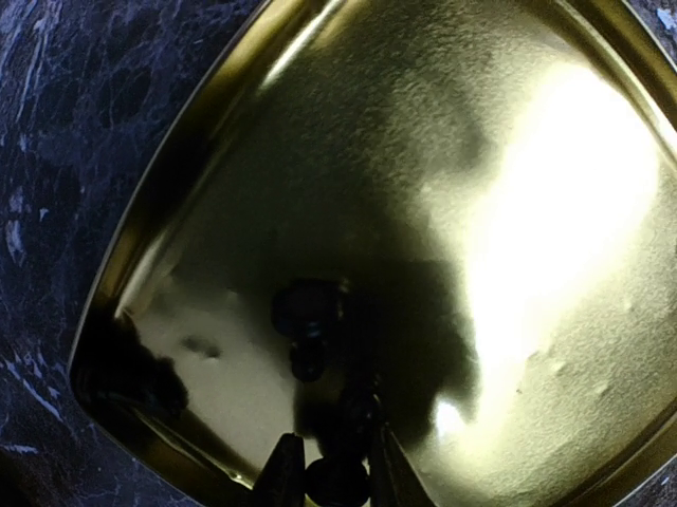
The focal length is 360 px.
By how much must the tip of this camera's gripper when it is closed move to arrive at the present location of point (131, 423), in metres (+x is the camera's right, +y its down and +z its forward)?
(-0.065, -0.001, 0.002)

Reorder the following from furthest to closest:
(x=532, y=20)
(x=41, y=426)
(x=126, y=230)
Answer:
1. (x=41, y=426)
2. (x=126, y=230)
3. (x=532, y=20)

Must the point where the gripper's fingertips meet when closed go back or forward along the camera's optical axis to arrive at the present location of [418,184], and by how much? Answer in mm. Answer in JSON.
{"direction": "back", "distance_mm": 18}

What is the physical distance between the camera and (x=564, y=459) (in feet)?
0.295

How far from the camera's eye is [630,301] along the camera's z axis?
75mm

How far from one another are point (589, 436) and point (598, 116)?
0.317ft

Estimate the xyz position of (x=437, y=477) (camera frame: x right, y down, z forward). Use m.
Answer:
(0.034, 0.070, 0.096)

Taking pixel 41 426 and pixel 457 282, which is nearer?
pixel 457 282

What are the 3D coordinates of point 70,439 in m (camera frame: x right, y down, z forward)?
(-0.116, 0.083, 0.119)

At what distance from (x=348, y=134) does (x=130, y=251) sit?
0.204ft

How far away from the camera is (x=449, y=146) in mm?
72

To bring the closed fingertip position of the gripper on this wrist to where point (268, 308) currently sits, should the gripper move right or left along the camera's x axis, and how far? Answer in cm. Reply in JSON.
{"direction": "left", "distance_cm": 1.7}

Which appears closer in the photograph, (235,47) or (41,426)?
(235,47)

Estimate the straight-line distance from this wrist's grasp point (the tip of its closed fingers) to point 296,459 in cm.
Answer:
2.2

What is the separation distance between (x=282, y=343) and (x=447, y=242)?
47 millimetres

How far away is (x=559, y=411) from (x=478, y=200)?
6.9 cm

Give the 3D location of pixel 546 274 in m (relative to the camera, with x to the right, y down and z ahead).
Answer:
(0.052, 0.005, 0.076)

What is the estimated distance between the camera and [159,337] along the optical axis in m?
0.093

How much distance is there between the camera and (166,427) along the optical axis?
0.334 feet

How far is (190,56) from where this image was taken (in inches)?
2.90

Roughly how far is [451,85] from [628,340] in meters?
0.086

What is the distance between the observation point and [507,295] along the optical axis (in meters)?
0.079

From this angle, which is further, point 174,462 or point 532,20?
point 174,462

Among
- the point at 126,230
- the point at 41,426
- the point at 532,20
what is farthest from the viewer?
the point at 41,426

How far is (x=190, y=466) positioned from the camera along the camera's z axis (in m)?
0.102

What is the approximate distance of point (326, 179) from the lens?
7.7cm
